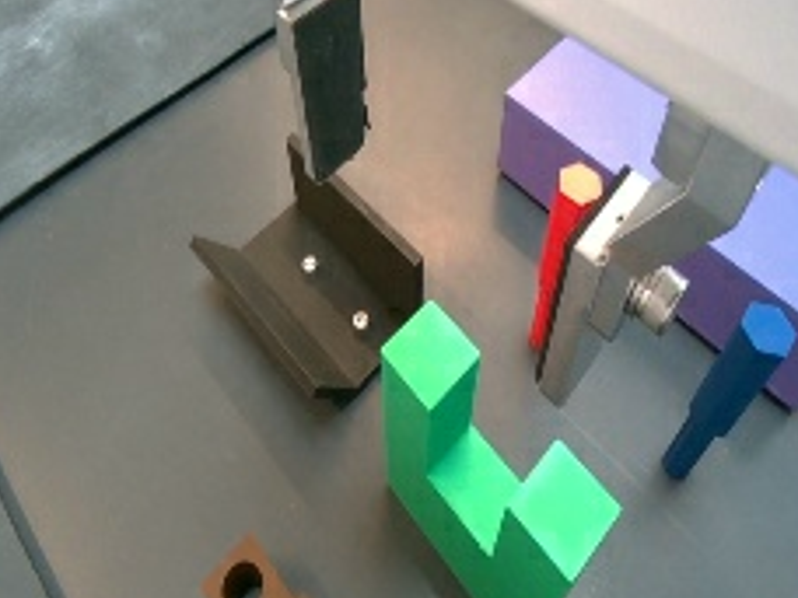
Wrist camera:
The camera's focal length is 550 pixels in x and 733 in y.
In a horizontally flipped copy of this photo, which side would the dark fixture be on compared with the blue peg, left or right? Right
If the frame were rotated by one half-turn, where would the dark fixture sit relative to the blue peg, left or right? Right
Were both items moved onto the same ray from the camera without changing their distances, which would be the occluder, the dark fixture or the blue peg? The blue peg
